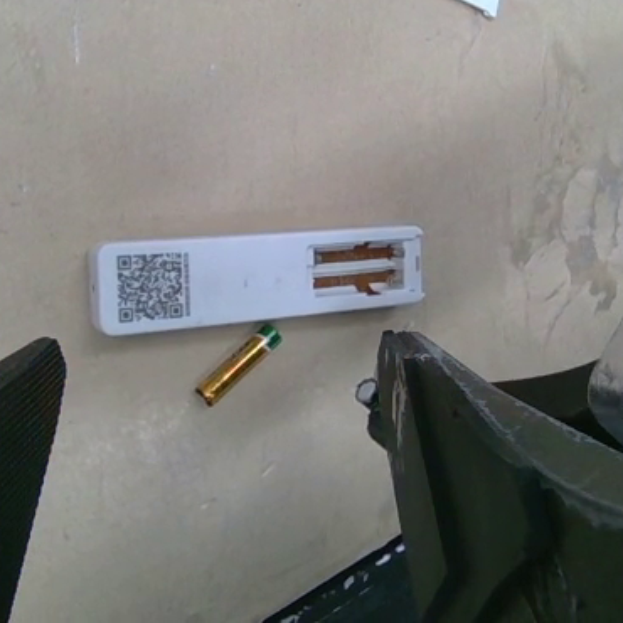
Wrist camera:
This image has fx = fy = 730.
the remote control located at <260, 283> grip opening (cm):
3.6
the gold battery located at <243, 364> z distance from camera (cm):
30.7
